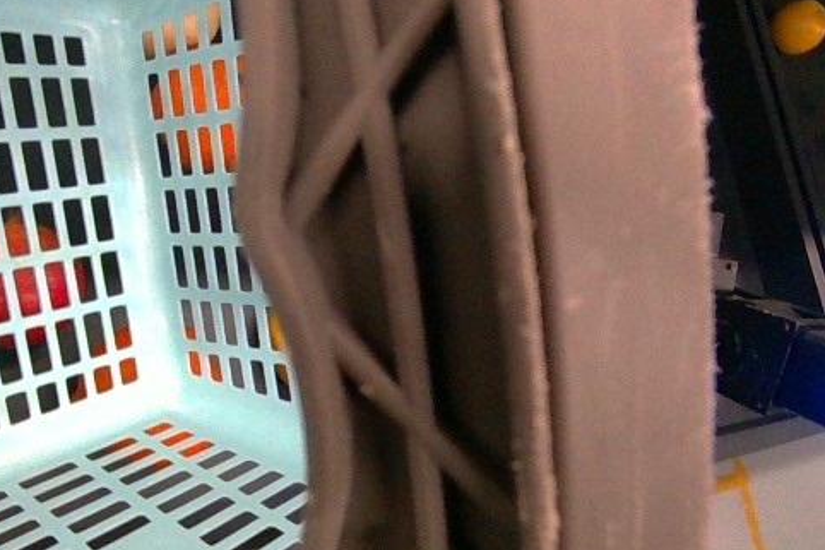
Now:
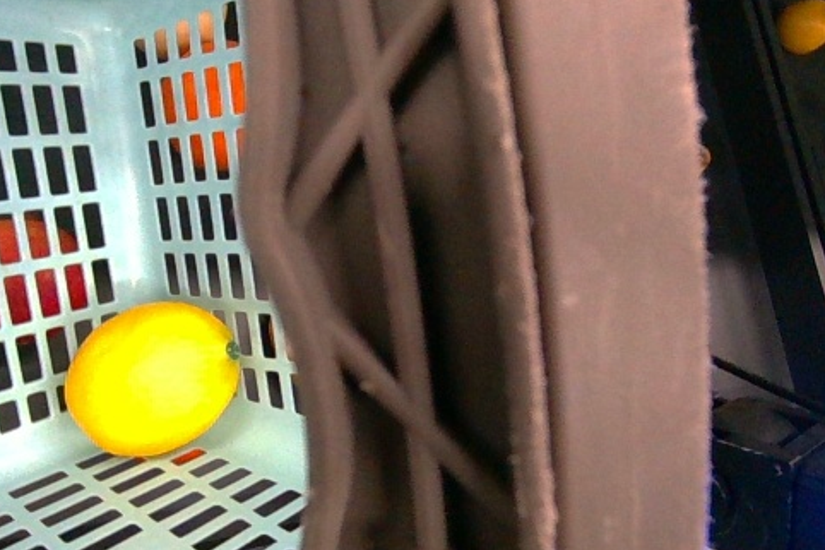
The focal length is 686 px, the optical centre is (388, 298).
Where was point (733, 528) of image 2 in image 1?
moved
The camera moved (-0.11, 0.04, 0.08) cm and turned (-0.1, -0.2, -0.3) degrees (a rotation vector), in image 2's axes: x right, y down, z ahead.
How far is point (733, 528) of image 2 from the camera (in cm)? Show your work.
In image 1: it moved, so can't triangulate
Depth ≈ 30.0 cm
